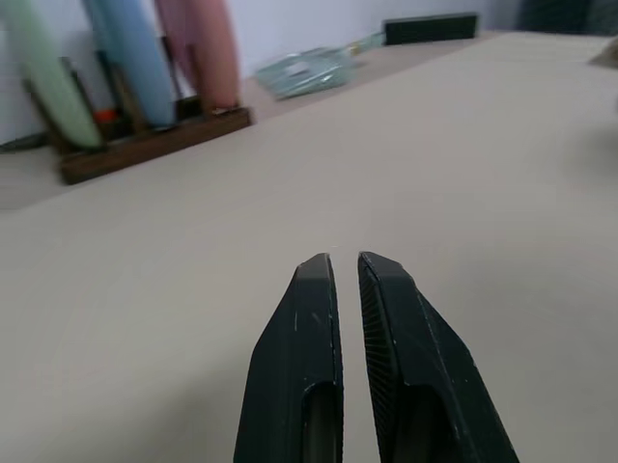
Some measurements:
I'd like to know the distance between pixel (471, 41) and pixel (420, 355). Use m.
0.781 m
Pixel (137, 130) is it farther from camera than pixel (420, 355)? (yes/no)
yes
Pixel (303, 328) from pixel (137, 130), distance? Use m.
0.408 m
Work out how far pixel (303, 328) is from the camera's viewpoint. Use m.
0.067 m
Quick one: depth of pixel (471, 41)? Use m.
0.691 m
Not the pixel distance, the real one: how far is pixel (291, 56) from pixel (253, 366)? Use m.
0.640 m
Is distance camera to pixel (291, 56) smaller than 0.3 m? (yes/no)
no
